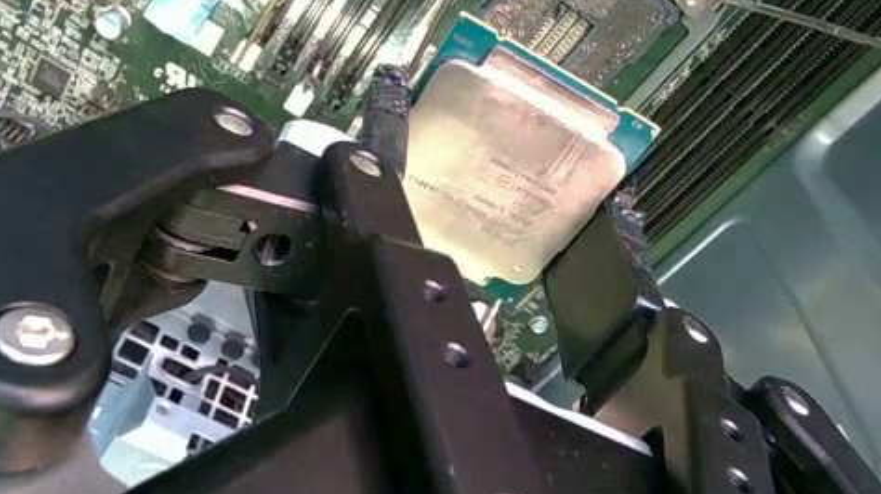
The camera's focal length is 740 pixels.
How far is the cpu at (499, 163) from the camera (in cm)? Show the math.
True size ≈ 4.2 cm
Edges: (410, 107), (588, 218)
Size in the image = √((588 − 410)² + (218 − 107)²) = 210 px
Depth = focal length × true size / size in the image = 740 × 4.2 / 210 = 14.8 cm
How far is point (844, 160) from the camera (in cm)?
23.6
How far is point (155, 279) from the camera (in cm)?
10.0
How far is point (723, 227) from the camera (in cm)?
26.6
